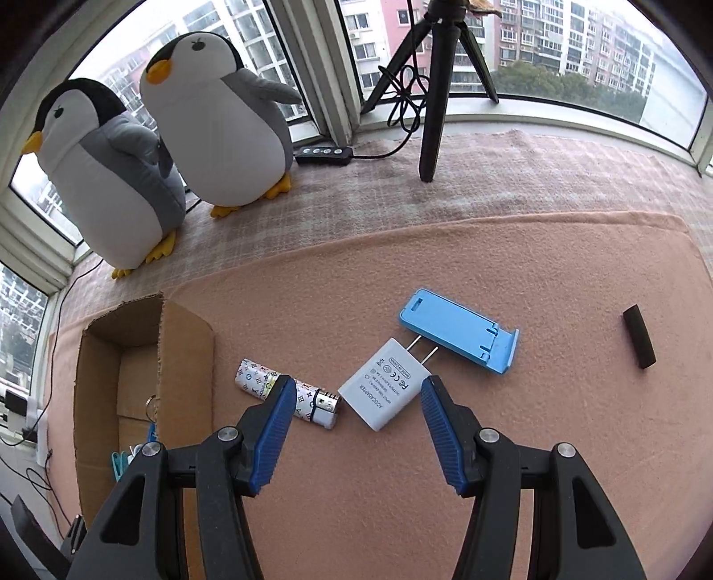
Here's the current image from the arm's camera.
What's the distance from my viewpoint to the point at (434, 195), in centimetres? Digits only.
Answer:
23.4
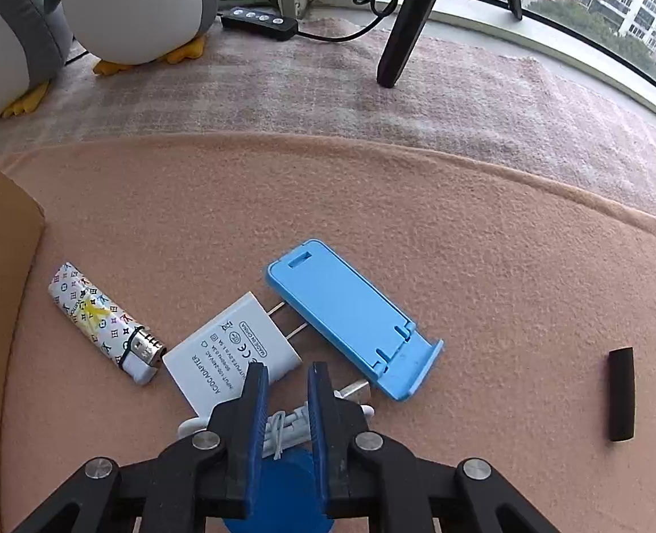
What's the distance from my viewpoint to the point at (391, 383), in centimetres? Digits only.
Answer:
13.1
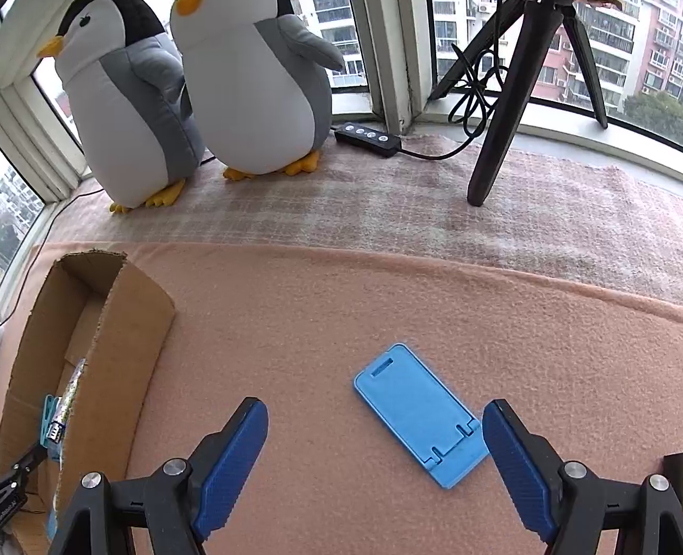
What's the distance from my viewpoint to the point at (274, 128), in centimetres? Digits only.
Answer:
24.7
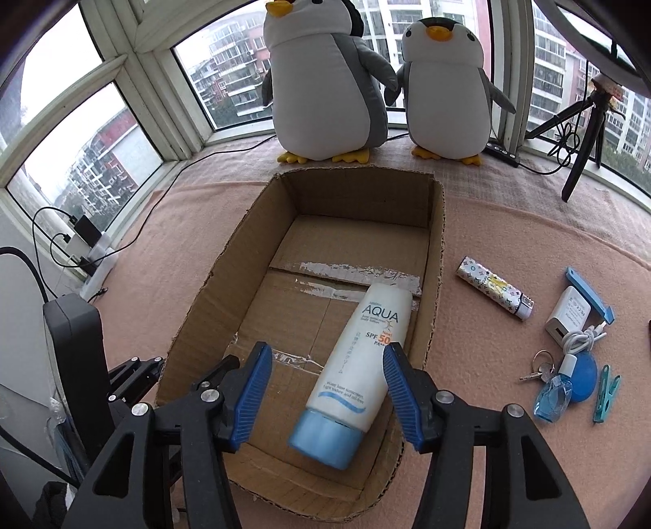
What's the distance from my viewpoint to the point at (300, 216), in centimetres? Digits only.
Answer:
28.7
